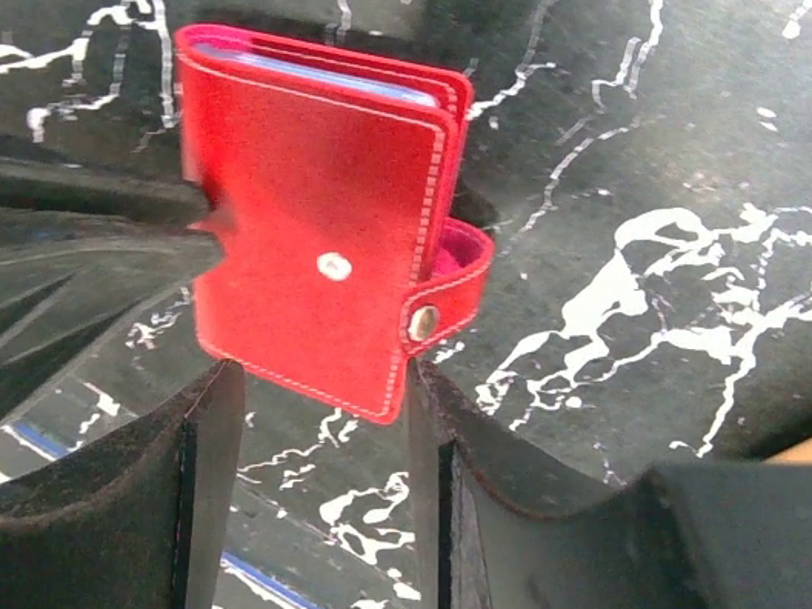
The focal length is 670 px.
What's the approach distance from the fingertips to the wallet seen at <323, 126>? Roughly is fine.
=> Approx. 50 millimetres
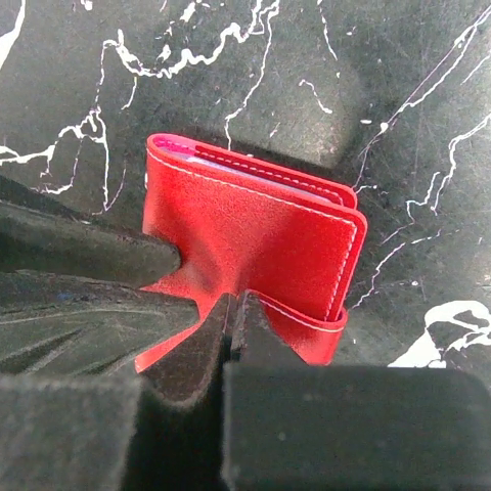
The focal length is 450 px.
What's the approach distance from the fingertips to the wallet seen at <264, 225>? Roughly is fine.
=> Approx. 16 millimetres
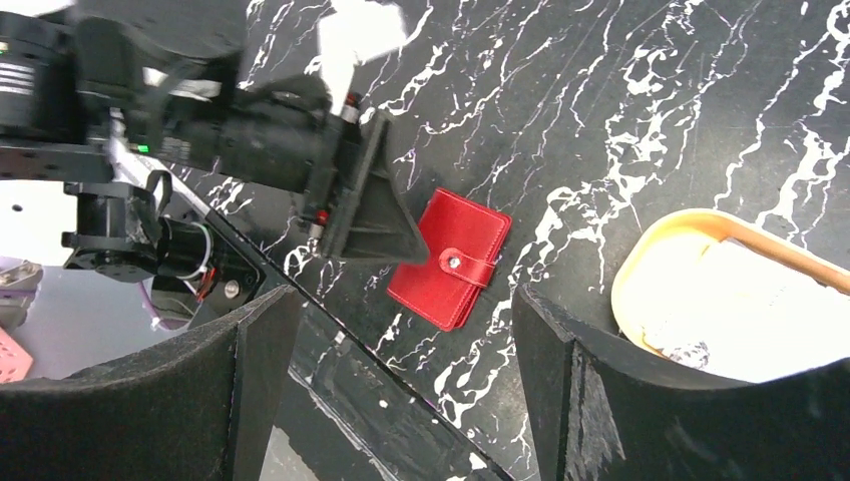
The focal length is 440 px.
What's the approach distance from the fingertips to the wallet seen at <464, 229>? Roughly is fine.
=> Approx. 162 millimetres
